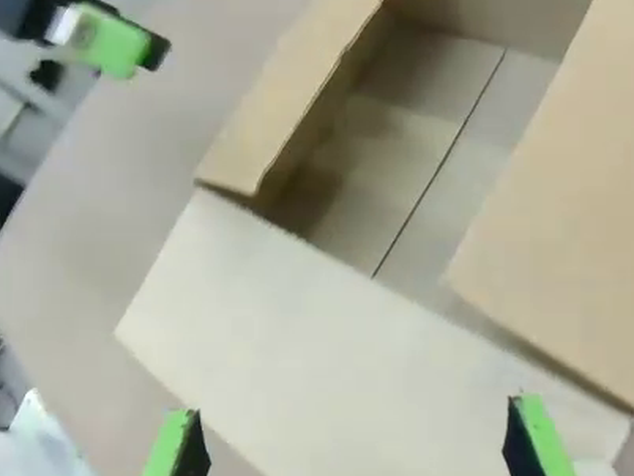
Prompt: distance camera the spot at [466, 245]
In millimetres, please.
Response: 267 millimetres

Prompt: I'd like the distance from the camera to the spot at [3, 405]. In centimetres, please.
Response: 194.8 centimetres

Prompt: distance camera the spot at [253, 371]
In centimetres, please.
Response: 34.7 centimetres

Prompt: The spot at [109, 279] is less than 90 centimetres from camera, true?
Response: Yes

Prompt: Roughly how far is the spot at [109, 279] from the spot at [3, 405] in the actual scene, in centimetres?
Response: 180.8 centimetres

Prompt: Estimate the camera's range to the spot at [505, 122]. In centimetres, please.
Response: 43.9 centimetres

